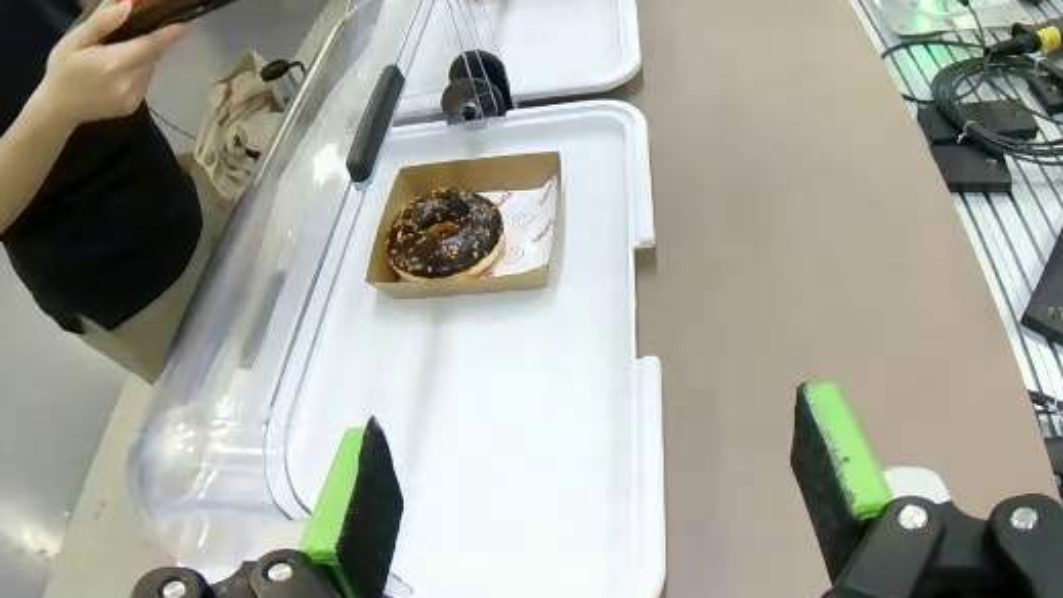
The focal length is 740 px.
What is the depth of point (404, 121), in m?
0.717
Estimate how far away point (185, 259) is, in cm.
80.5
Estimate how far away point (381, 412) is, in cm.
49.3
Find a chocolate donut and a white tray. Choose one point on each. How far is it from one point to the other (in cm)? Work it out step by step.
Chocolate donut: pixel (445, 234), depth ≈ 57.1 cm
White tray: pixel (513, 398), depth ≈ 48.1 cm
Difference across the image ≈ 11.8 cm
Depth difference = 57.1 − 48.1 = 9.0 cm
Total distance = √(difference across the image² + depth difference²) = √(11.8² + 9.0²) = 14.8 cm
